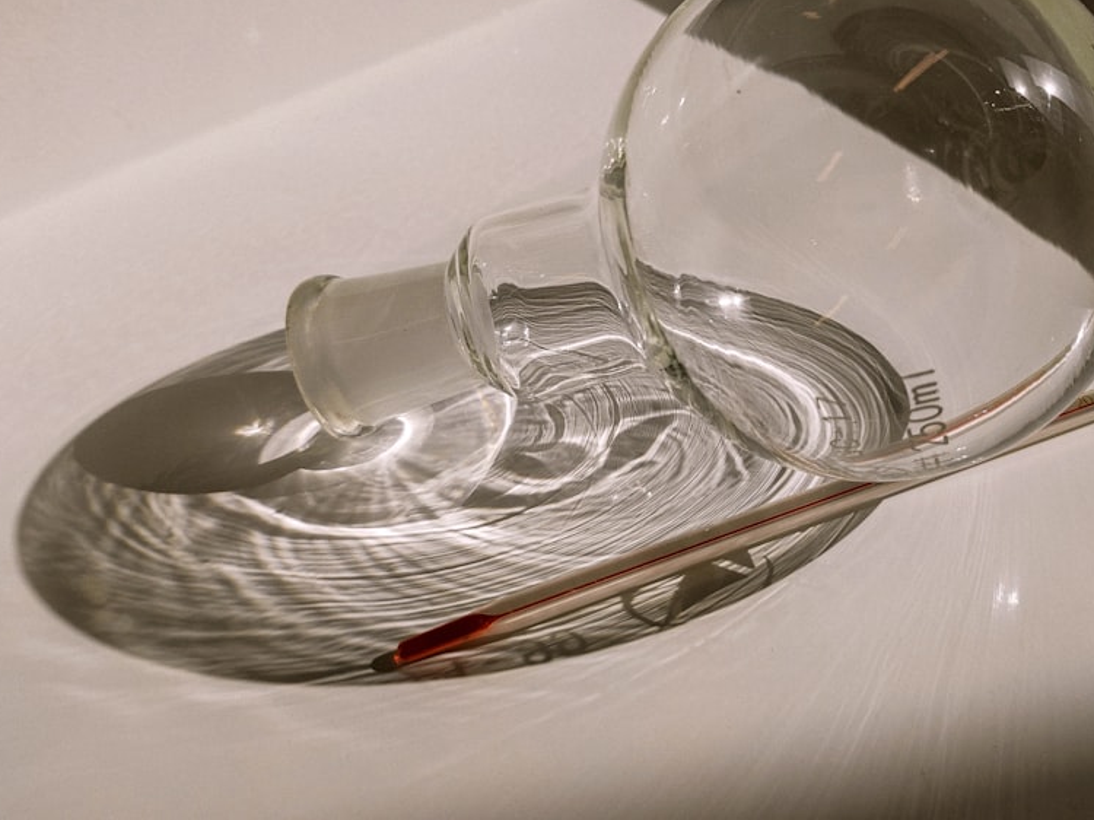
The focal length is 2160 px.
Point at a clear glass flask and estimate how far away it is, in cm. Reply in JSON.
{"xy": [807, 221], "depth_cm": 31.5}
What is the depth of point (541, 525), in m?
0.351
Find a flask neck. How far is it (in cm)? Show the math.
Position in the image: (464, 323)
Edge pixels: (295, 369), (610, 282)
Size in the image = sqrt((610 - 295)^2 + (369 - 282)^2) = 327 px
Actual size ≈ 5.4 cm
Distance from the camera = focal length * actual size / size in the image = 2160 * 5.4 / 327 = 35.7 cm
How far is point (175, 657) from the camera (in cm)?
33.1
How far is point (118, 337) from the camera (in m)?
0.392
